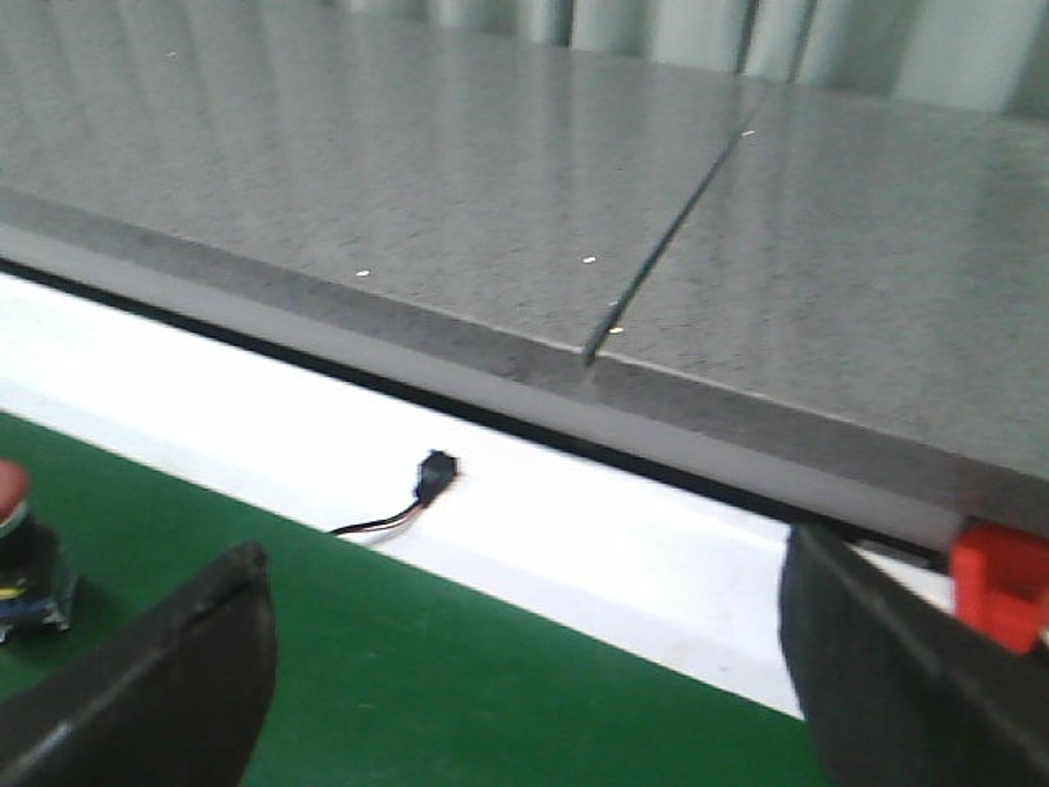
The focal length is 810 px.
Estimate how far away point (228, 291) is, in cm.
59.2
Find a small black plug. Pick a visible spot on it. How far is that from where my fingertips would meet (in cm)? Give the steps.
Where the fingertips would meet: at (540, 596), depth: about 11.7 cm
Small black plug: at (438, 468), depth: about 51.8 cm
Ahead = object depth - fingertip depth = 51.8 - 11.7 = 40.1 cm
Right of the fingertips: about -5.5 cm
Down from the fingertips: about 2.8 cm
Straight-line distance = sqrt(ahead^2 + right^2 + down^2) = sqrt(40.1^2 + (-5.5)^2 + 2.8^2) = 40.6 cm
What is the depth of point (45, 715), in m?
0.072
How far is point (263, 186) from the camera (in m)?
0.656
